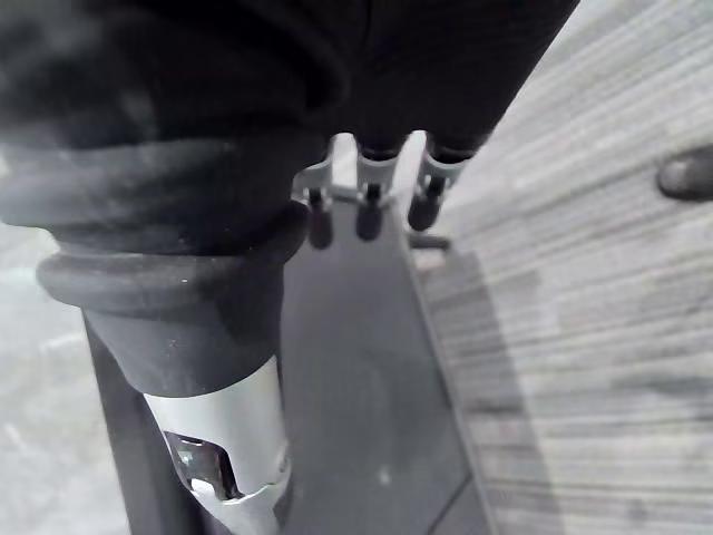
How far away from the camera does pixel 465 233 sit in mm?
664

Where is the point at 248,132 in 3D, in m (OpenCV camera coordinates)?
(-0.015, -0.023, 0.052)

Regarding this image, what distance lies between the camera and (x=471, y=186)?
649 mm

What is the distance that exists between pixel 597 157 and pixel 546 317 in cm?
26.3

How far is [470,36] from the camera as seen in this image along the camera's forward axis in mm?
65

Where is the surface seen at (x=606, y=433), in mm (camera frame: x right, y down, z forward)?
(411, 242, 532)

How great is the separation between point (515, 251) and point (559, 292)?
0.099 metres

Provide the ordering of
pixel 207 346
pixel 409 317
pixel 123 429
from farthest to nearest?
pixel 409 317, pixel 123 429, pixel 207 346

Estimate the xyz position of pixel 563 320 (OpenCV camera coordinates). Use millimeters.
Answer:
(359, 66, 562)

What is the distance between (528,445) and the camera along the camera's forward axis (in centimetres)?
61.3

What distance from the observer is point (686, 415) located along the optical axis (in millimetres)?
466

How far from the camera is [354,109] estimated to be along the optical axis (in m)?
0.084

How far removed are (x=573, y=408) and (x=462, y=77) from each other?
0.652 meters

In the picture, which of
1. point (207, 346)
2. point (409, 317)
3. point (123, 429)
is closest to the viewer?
point (207, 346)

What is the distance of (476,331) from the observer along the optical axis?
0.663m

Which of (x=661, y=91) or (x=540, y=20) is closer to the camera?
(x=540, y=20)

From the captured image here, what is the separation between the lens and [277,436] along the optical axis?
0.080 metres

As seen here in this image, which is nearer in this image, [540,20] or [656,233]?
[540,20]

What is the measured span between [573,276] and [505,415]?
0.284m

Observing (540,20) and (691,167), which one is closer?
(540,20)

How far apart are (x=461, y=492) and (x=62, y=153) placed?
0.494 m

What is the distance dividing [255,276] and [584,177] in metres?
0.631

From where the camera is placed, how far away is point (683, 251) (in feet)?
1.510
